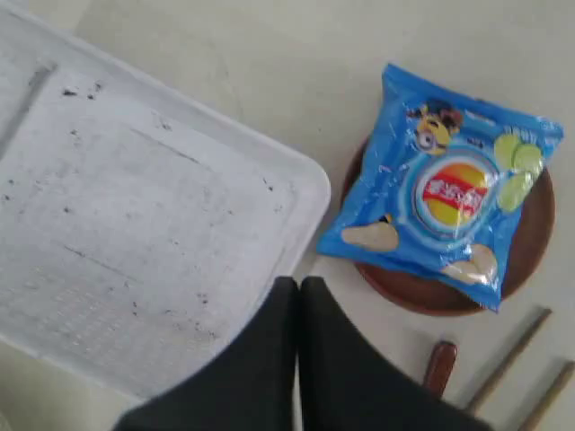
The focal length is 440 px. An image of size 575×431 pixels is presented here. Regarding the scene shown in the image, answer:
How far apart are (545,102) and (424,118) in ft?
0.383

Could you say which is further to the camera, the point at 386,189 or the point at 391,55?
the point at 391,55

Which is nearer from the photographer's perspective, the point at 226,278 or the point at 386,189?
the point at 386,189

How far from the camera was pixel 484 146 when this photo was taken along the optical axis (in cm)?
27.6

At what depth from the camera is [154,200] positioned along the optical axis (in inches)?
12.19

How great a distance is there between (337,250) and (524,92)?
0.182 meters

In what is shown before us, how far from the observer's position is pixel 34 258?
30.6 cm

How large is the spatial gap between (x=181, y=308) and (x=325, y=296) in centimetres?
23.0

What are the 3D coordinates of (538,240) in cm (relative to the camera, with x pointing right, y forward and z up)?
(17.5, 31.2, -3.0)

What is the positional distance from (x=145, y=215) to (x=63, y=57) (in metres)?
0.122

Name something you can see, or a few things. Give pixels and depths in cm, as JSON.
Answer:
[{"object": "plate", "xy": [422, 292], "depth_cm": 30.5}]

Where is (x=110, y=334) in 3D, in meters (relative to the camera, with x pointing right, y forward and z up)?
(-0.112, 0.284, -0.087)

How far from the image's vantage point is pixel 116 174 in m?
0.308

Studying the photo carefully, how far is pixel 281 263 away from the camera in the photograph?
12.21 inches

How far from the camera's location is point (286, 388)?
6.7cm

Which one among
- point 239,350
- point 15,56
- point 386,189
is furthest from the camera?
point 15,56

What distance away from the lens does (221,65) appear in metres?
0.313

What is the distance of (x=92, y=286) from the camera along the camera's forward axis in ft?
1.009
